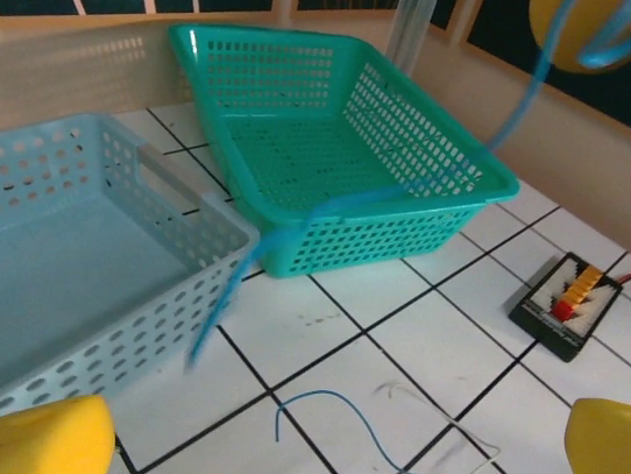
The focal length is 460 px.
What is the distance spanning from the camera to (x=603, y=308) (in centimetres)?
44.9

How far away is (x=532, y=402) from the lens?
14.47 inches

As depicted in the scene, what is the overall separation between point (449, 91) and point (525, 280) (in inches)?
16.14

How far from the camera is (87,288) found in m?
0.36

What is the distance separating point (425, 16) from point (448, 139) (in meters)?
0.37

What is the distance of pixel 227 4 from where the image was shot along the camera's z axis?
570mm

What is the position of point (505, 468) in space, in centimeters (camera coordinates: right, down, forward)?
(13.8, 16.8, 32.0)

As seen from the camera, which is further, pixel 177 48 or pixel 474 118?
pixel 474 118

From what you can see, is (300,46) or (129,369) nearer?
(129,369)

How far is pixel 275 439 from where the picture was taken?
1.001ft

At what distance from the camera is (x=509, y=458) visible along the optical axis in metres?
0.33

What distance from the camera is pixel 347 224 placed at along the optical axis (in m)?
0.33

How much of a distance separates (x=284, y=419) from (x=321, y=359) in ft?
0.20

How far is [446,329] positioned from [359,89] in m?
0.35

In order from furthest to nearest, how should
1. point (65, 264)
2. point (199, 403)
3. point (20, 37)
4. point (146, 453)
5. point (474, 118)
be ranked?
point (474, 118) > point (20, 37) > point (65, 264) > point (199, 403) > point (146, 453)

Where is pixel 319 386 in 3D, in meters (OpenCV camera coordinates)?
(0.003, 0.112, 0.342)

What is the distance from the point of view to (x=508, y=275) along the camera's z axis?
1.591ft

